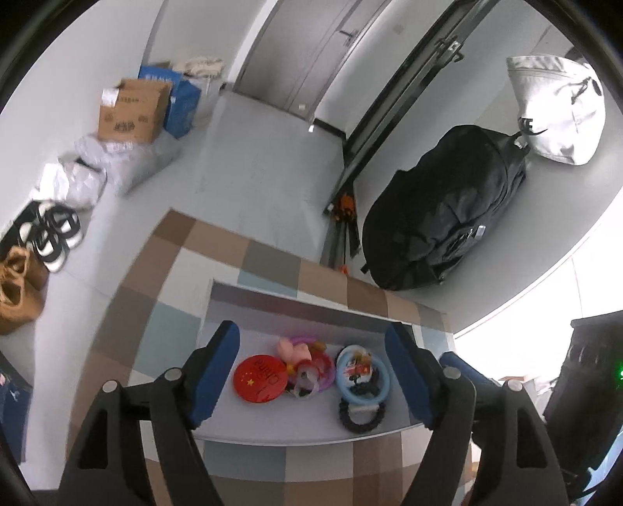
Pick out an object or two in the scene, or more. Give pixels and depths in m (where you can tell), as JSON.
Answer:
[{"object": "white bag", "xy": [557, 109]}, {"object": "black bag", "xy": [440, 218], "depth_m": 0.404}, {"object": "red round badge", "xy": [259, 380], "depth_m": 0.157}, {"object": "grey box", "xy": [296, 304], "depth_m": 0.165}]

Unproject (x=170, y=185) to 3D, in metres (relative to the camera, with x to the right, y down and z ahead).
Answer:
(-0.548, -0.313, 0.784)

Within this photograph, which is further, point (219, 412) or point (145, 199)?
point (145, 199)

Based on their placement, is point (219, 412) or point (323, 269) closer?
point (219, 412)

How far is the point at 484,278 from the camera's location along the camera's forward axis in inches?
15.76

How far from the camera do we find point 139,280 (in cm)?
16.6

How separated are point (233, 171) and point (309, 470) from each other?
1125 mm

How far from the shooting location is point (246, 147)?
3.991 ft

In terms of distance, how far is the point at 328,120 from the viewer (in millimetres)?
2009

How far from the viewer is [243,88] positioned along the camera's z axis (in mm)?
1764

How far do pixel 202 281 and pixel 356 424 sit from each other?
190mm

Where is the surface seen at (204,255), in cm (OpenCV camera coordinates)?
(-10.3, -1.0, 21.5)

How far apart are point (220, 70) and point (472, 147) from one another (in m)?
1.186

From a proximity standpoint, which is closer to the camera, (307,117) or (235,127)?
(235,127)

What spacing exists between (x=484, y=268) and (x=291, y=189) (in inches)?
37.75

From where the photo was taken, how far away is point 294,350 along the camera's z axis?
7.04 inches

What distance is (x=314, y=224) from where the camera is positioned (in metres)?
1.068

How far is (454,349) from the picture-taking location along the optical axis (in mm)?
315
